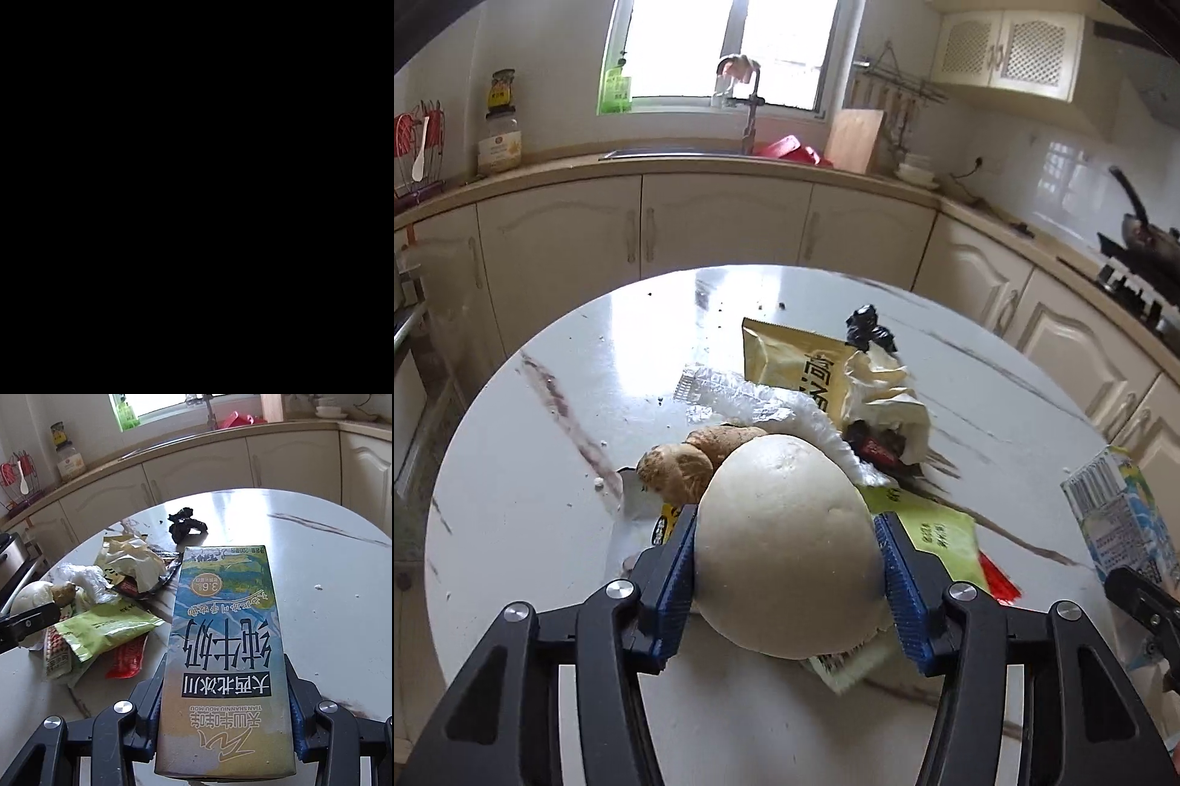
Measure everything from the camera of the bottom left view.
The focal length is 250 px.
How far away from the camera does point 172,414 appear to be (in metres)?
1.20

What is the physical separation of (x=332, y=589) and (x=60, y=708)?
26.2 centimetres

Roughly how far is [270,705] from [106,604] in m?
0.18

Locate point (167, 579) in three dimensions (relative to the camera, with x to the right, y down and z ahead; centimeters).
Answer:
(-3.2, -1.1, 26.5)

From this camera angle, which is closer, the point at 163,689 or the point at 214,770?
the point at 214,770

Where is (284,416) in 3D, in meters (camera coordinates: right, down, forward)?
(0.373, -0.795, 0.857)

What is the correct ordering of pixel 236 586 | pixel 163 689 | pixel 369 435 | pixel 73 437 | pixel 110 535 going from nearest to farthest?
pixel 163 689, pixel 236 586, pixel 110 535, pixel 369 435, pixel 73 437

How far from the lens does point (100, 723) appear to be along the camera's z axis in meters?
0.07

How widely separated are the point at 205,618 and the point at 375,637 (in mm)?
130

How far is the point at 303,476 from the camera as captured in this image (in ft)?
2.99

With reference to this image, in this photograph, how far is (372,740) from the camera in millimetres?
55

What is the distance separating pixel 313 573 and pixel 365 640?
0.09 metres

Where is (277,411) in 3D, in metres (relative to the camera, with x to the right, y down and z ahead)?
(0.353, -0.847, 0.882)

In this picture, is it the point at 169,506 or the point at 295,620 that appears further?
the point at 169,506

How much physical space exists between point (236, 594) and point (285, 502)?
0.29 m

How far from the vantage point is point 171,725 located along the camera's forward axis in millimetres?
80

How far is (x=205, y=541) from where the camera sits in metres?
0.32

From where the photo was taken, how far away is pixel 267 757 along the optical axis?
0.221 feet

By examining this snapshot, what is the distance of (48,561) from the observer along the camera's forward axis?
1.01 meters

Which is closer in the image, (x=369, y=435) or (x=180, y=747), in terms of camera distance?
(x=180, y=747)

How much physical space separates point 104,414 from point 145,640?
1.54 m

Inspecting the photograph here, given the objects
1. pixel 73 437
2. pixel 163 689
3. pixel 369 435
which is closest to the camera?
pixel 163 689

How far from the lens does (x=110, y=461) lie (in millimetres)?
1291
